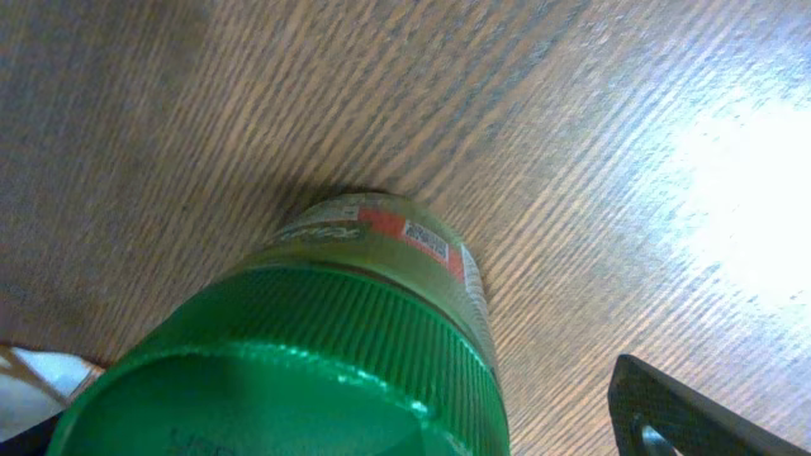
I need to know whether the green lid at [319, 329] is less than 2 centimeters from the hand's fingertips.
No
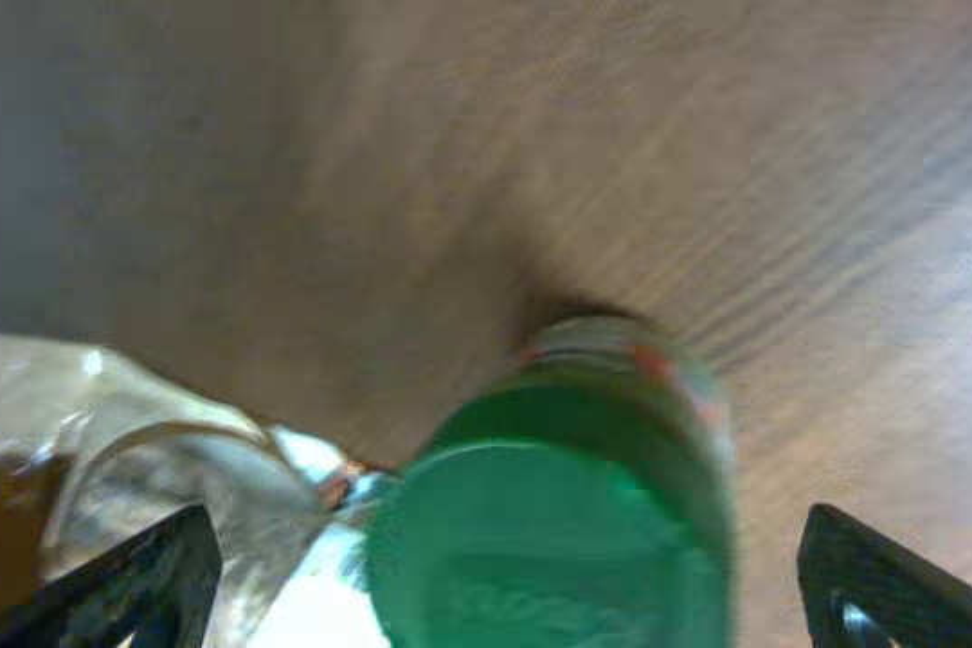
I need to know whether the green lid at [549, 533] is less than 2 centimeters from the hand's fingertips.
Yes
